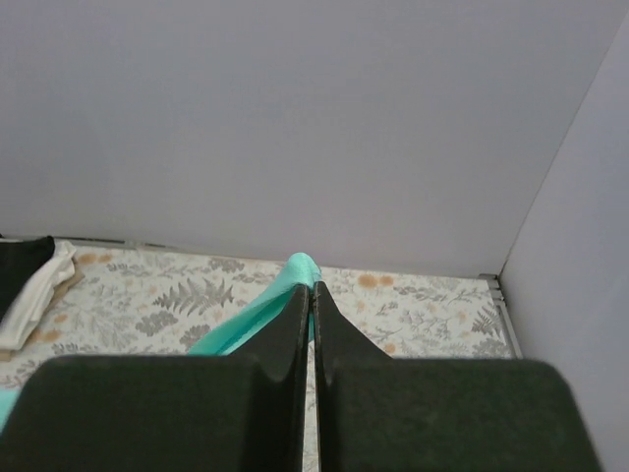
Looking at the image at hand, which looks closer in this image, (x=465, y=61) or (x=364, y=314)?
(x=465, y=61)

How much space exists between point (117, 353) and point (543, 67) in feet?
2.681

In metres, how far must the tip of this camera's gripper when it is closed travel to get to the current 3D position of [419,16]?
0.529

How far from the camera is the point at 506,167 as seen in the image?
668 mm

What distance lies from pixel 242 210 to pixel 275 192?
0.089 metres

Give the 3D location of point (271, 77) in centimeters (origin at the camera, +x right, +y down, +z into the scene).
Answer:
(-6.9, -26.0, 61.3)

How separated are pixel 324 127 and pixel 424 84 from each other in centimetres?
17.2

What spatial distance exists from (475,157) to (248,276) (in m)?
0.490

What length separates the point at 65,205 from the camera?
838 mm

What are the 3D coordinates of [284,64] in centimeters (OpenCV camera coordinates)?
(-4.7, -27.4, 59.9)

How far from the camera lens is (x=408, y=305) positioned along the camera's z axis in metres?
0.755

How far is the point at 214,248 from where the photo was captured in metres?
0.870

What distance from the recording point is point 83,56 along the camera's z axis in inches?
24.57

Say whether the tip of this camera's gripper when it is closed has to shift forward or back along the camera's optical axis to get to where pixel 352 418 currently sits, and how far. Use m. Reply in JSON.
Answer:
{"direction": "back", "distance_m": 0.118}

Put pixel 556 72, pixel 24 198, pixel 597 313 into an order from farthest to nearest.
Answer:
pixel 24 198 > pixel 556 72 > pixel 597 313

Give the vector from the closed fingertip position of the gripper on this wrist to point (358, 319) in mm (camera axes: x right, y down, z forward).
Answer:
(84, 131, 588)

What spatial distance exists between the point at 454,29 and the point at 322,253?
476 mm

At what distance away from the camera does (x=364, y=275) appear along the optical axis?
814 millimetres

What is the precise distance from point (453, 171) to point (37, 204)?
0.873 meters

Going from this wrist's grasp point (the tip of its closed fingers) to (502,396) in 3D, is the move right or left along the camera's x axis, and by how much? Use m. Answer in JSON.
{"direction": "right", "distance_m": 0.017}

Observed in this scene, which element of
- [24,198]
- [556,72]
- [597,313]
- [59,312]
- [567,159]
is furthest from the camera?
[24,198]

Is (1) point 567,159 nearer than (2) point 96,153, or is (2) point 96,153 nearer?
(1) point 567,159

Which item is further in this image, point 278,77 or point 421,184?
point 421,184

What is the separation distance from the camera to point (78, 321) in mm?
712

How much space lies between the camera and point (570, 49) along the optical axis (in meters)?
0.540

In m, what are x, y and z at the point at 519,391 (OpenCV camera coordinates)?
(0.017, 0.012, 0.031)

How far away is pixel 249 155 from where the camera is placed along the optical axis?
2.327 feet
